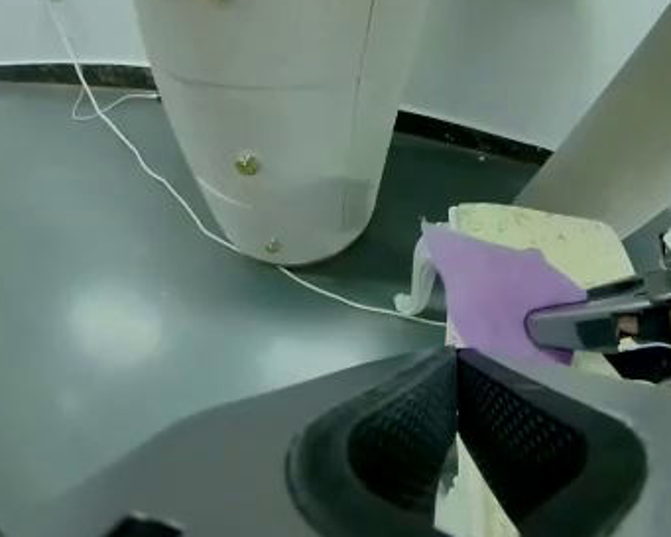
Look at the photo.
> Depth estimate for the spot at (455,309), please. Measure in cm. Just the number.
22.6
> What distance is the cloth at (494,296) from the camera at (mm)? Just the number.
212
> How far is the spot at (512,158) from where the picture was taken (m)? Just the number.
0.848
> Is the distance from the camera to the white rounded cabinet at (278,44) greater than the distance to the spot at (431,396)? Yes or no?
Yes.
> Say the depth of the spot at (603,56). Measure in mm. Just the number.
429
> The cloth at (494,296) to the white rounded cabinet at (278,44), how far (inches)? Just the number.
11.3
